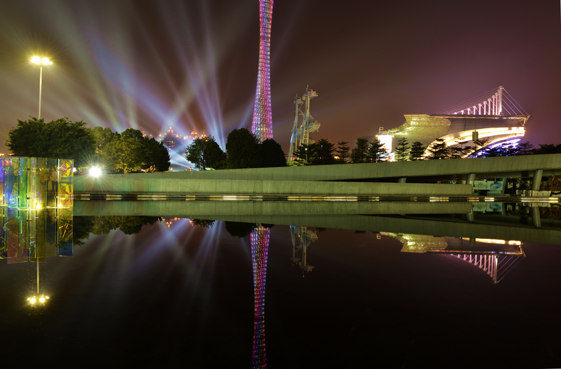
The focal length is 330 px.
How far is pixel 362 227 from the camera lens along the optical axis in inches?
345

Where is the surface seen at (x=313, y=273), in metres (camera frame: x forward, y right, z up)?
(4.29, 0.42, -1.15)

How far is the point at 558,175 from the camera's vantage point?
2727cm

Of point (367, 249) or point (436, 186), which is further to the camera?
point (436, 186)

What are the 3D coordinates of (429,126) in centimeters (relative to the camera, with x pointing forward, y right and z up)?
(6838, 3063, 1190)

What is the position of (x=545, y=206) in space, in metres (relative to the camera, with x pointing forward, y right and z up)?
(19.31, 15.39, -1.25)

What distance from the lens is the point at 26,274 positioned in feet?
13.4

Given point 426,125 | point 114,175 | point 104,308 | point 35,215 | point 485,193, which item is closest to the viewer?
point 104,308

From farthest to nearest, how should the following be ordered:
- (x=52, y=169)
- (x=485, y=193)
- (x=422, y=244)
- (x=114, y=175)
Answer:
(x=485, y=193), (x=114, y=175), (x=52, y=169), (x=422, y=244)

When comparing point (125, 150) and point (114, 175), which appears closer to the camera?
point (114, 175)

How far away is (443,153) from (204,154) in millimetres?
32257

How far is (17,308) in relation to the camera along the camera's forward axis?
2982 millimetres

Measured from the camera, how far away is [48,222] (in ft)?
27.3

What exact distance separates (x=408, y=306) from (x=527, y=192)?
29.5 metres

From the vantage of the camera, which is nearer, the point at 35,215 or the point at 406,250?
the point at 406,250

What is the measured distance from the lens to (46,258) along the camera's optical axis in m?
4.85

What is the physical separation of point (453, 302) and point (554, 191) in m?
35.8

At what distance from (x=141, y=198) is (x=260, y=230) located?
12218 mm

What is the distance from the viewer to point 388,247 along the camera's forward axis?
20.0 ft

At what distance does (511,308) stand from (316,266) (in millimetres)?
2278

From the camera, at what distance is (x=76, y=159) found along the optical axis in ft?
99.1

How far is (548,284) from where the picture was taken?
13.0ft

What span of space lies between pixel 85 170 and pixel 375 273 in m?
32.9
